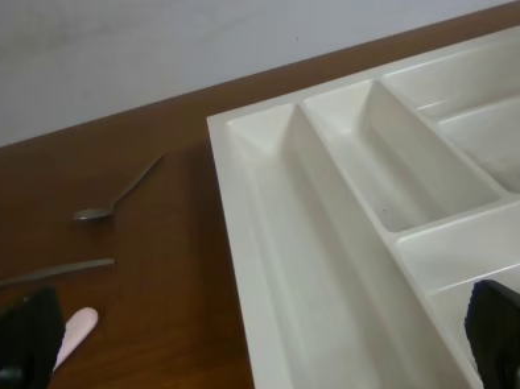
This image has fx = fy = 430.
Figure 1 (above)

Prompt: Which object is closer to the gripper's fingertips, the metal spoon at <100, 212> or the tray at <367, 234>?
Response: the tray

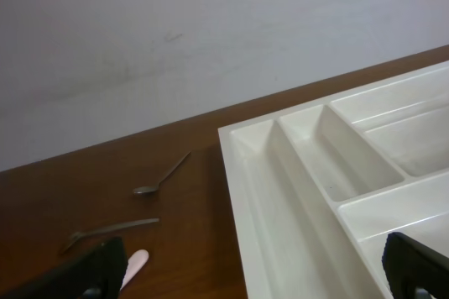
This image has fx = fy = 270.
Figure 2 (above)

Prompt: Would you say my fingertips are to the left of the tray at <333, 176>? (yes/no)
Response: yes

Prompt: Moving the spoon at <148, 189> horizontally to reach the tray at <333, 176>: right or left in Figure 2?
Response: right

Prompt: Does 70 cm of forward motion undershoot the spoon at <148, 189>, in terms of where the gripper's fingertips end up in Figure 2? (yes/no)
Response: no

